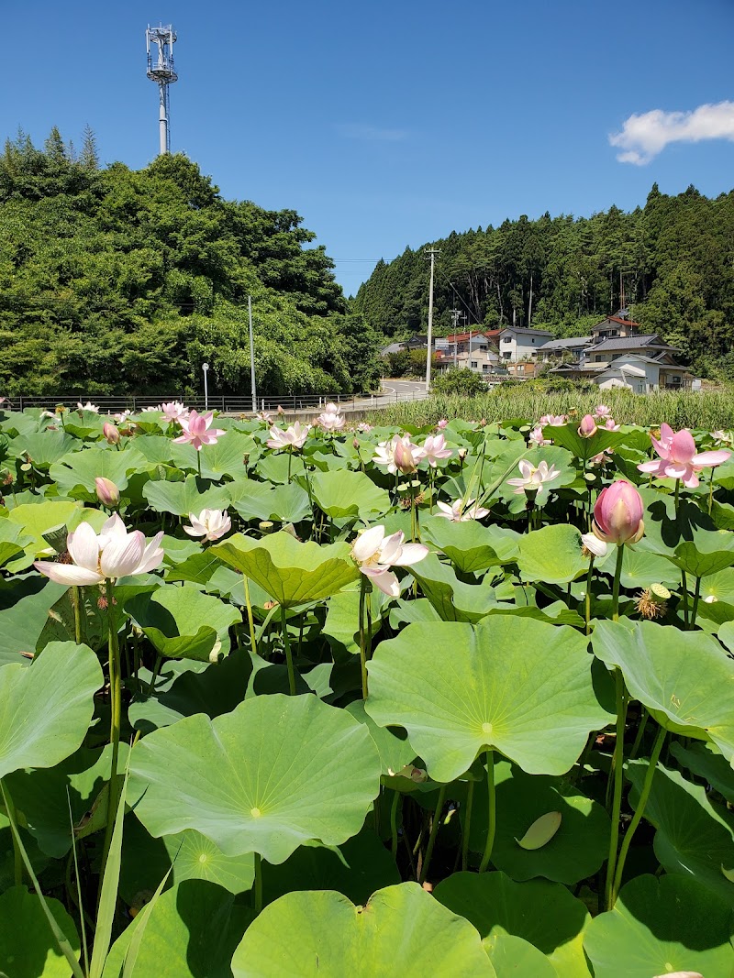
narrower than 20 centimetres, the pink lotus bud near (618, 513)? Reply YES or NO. YES
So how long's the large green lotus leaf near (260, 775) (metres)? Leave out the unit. 0.45
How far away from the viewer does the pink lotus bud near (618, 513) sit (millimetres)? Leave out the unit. 1528
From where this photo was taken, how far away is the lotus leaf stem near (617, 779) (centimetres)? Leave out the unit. 136
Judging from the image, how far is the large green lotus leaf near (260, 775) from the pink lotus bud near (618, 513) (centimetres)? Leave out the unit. 89
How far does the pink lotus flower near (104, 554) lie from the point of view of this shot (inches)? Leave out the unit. 55
